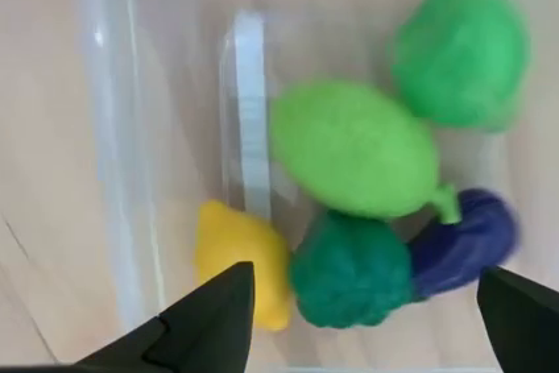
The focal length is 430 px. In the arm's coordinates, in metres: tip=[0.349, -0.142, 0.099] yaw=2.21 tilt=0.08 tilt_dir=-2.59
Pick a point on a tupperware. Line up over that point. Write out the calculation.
Tupperware: pixel (117, 168)
Where the gripper would land: (352, 217)
Error right in the picture ≈ -0.108 m
Error up in the picture ≈ 0.012 m
Picture right, in the arm's axes = (cos(yaw), sin(yaw)) = (cos(2.21), sin(2.21)) = (-0.597, 0.803)
Picture up, in the arm's axes = (-sin(yaw), cos(yaw)) = (-0.803, -0.597)
Move = error right * picture right + error up * picture up = -0.108 * (-0.597, 0.803) + 0.012 * (-0.803, -0.597) = (0.055, -0.094) m
Goal = tip + move = (0.349, -0.142) + (0.055, -0.094) = (0.404, -0.236) m
Length of the move = sqrt(0.055^2 + (-0.094)^2) = 0.109 m
Lined up before moving (within 0.02 m)? 0.109 >= 0.02, so no
